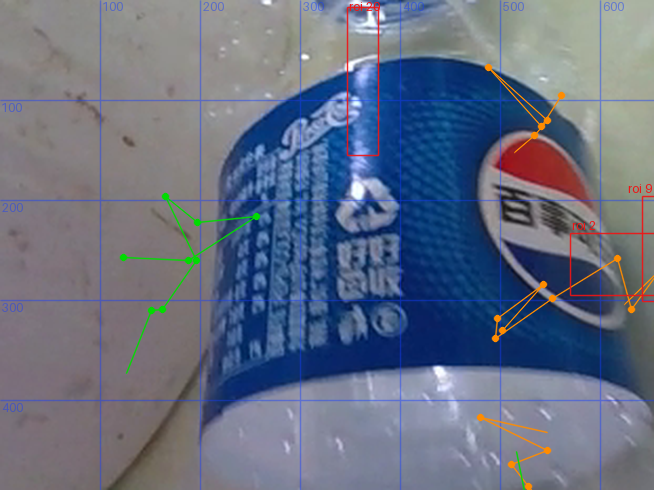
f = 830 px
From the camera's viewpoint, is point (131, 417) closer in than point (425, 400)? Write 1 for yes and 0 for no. 0
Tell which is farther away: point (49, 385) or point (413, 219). point (49, 385)
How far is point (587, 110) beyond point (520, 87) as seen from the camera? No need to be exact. roughly 33 mm
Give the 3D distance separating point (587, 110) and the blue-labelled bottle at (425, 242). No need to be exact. roughly 65 mm
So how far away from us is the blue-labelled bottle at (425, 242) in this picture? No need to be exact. roughly 93 mm
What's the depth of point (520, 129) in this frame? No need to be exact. roughly 104 mm
